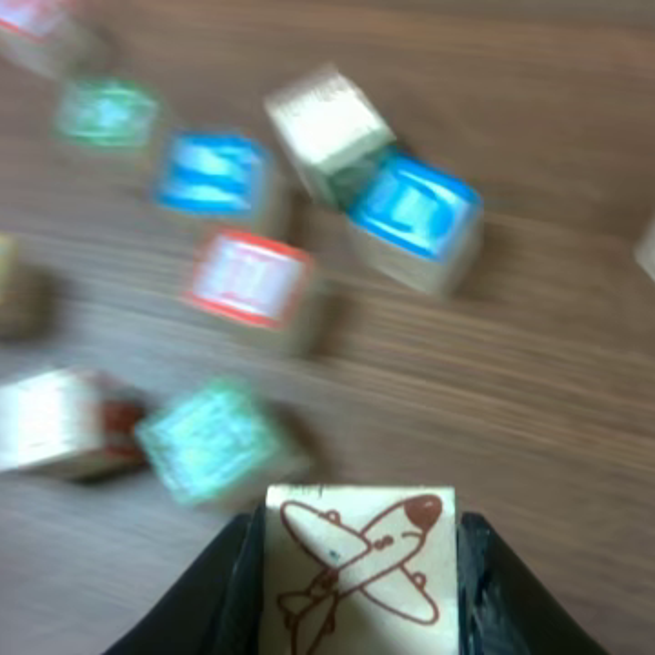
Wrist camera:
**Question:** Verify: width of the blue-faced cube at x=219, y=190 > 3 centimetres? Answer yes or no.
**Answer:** yes

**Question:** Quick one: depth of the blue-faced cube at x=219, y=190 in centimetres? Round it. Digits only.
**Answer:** 21

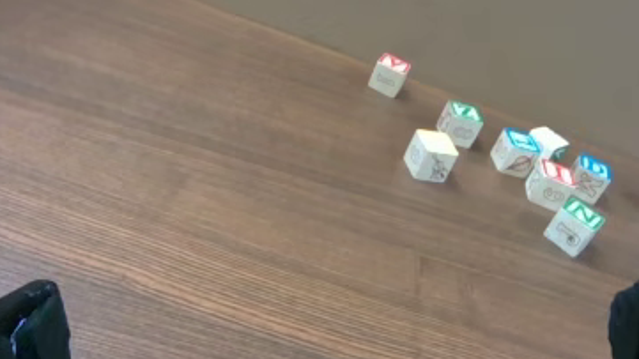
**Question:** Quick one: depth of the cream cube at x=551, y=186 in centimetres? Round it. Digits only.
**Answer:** 49

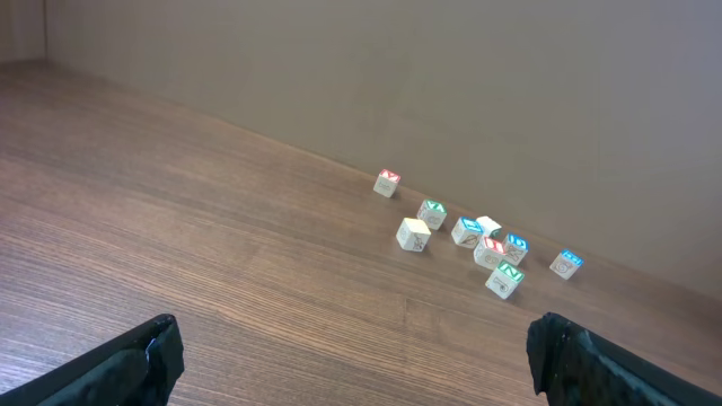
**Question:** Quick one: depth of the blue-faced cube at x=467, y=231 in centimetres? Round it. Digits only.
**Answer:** 51

